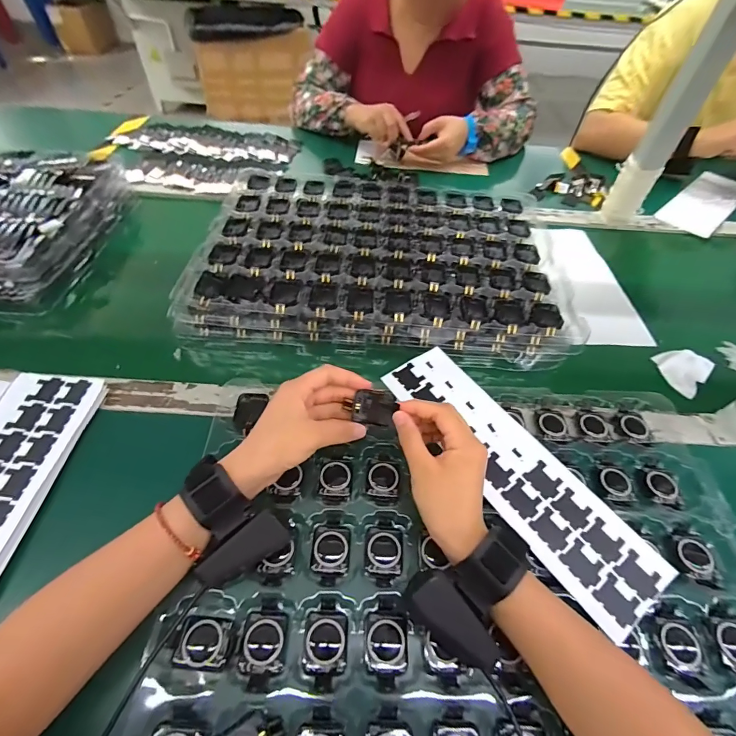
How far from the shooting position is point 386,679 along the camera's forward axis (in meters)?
0.28

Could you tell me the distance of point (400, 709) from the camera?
26.8 cm

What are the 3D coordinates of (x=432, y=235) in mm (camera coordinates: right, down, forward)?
(95, -196, 561)

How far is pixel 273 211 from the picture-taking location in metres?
0.58

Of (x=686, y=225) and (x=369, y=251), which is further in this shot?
(x=686, y=225)

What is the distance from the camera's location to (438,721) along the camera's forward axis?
0.884 feet

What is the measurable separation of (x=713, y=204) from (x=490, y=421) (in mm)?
751

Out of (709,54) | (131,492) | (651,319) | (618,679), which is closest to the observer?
(618,679)

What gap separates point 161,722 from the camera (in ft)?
0.84

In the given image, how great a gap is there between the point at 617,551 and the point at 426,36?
38.32 inches

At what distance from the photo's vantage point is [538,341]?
1.548 feet

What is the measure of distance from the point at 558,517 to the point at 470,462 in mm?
121

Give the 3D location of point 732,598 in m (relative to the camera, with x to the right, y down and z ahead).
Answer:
(0.299, 0.189, 0.311)

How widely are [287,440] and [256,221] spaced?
38.6 cm

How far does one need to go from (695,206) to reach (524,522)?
2.584 ft

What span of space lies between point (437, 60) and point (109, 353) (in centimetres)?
88.5

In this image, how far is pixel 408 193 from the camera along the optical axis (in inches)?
25.03

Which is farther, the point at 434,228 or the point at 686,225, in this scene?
the point at 686,225

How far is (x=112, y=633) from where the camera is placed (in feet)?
0.85

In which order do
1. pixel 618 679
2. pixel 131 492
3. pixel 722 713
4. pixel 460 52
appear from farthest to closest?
pixel 460 52, pixel 131 492, pixel 722 713, pixel 618 679

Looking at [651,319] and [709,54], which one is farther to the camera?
[651,319]

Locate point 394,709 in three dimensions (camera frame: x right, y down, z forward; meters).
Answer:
(0.019, 0.238, 0.267)

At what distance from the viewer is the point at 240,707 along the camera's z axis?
0.26m
